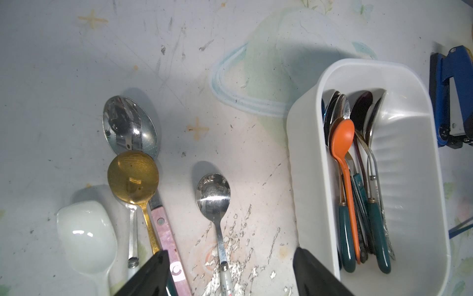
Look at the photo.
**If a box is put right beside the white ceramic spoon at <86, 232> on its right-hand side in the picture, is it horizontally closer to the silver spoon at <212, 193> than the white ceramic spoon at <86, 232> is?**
Yes

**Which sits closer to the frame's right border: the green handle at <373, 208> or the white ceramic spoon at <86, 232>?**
The green handle

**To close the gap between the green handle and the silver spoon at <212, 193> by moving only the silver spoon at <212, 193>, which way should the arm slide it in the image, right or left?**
Right

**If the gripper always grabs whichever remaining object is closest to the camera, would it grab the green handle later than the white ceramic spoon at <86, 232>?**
Yes

